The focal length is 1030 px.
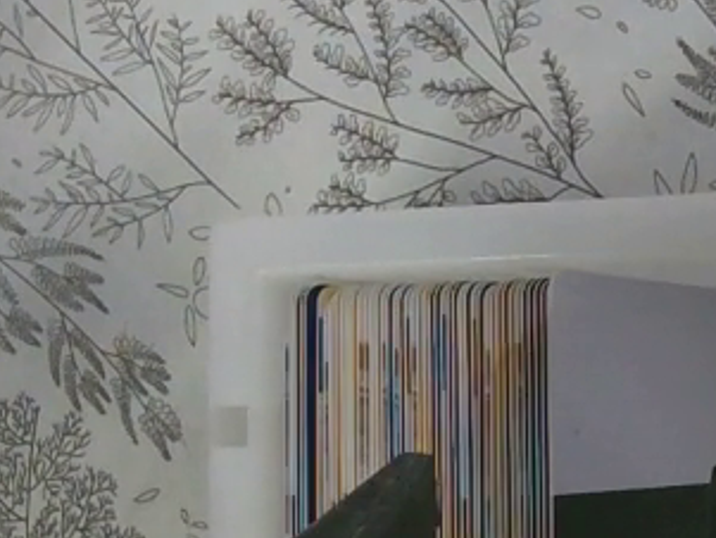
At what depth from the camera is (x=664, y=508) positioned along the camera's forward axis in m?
0.166

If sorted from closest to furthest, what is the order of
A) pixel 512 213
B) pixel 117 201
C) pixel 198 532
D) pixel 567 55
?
pixel 512 213
pixel 567 55
pixel 198 532
pixel 117 201

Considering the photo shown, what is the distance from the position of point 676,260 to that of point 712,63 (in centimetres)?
9.5

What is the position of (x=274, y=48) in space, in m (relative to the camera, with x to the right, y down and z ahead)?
(-0.019, -0.055, 0.275)

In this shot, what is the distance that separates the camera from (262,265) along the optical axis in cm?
18.0

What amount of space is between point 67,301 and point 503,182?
0.120 metres

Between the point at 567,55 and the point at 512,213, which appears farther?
the point at 567,55

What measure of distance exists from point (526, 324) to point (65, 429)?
6.43 inches

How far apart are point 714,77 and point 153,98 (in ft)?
0.473

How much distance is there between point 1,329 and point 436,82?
13.4 centimetres

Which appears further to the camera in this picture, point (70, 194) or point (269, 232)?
point (70, 194)

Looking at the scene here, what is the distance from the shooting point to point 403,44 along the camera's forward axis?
26.1 cm

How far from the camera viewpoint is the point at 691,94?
0.230 meters

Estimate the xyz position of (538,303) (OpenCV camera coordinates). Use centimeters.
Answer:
(2.8, 0.5, 16.0)

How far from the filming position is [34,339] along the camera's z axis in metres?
0.292

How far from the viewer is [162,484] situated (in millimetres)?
272

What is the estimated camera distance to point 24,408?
0.953 ft

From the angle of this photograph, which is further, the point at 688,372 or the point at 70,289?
the point at 70,289

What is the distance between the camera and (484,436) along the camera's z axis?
0.533ft

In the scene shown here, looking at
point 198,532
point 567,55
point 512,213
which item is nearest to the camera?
point 512,213

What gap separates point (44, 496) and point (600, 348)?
7.05 inches

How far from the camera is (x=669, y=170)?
0.755 ft

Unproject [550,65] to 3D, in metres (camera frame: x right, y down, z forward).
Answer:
(0.046, -0.048, 0.245)
